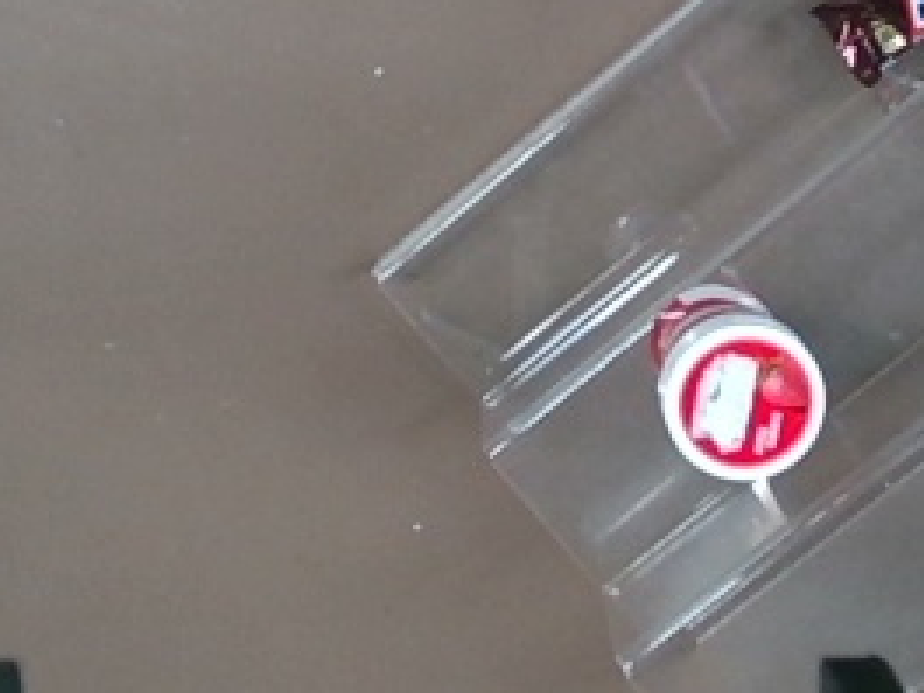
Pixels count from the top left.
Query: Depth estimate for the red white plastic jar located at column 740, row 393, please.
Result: 409 mm from the camera.
